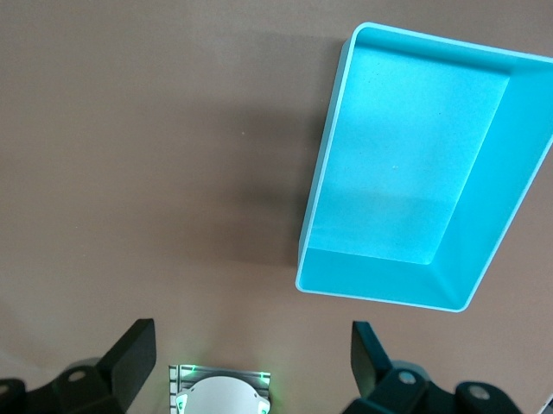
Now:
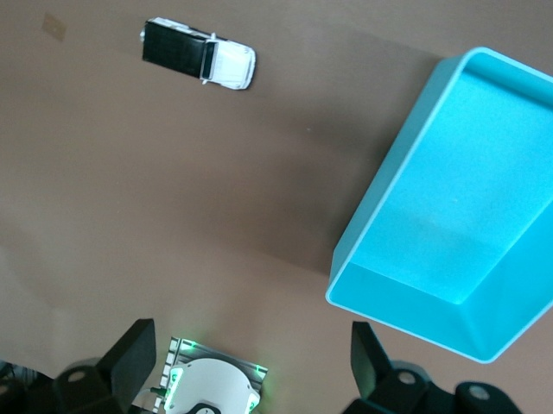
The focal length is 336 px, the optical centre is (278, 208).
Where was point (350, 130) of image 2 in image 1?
[281, 125]
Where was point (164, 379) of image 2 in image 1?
[173, 410]
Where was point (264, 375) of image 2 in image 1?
[269, 380]
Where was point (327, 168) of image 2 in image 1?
[271, 165]
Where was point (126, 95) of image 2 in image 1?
[63, 141]
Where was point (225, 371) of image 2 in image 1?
[229, 386]
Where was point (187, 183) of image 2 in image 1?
[144, 211]
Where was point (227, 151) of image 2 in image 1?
[173, 171]
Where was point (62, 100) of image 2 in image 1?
[2, 160]
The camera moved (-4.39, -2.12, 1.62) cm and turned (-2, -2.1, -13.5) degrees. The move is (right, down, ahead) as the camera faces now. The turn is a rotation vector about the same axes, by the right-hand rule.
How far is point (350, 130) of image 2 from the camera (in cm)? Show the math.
In image 1: (281, 125)
Lens distortion: small
Without the rotation = (281, 125) rotated by (2, 2.1, 13.5) degrees = (314, 117)
Disparity in x = 314 - 350 = -36 px
Pixels from centre = 314 - 278 = 36 px
Depth = (focal length · move right - pixels from centre · move ahead) / disparity = (336 · (-4.39) - 36 · 1.62) / (-36) = (-1475.04 - 58.32) / (-36) = -1533.36 / (-36) = 42.6 cm
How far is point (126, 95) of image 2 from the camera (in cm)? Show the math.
In image 1: (63, 141)
Lens distortion: small
Without the rotation = (63, 141) rotated by (2, 2.1, 13.5) degrees = (100, 84)
Disparity in x = 100 - 126 = -26 px
Pixels from centre = 100 - 278 = -178 px
Depth = (focal length · move right - pixels from centre · move ahead) / disparity = (336 · (-4.39) - (-178) · 1.62) / (-26) = (-1475.04 - (-288.36)) / (-26) = -1186.68 / (-26) = 45.6 cm
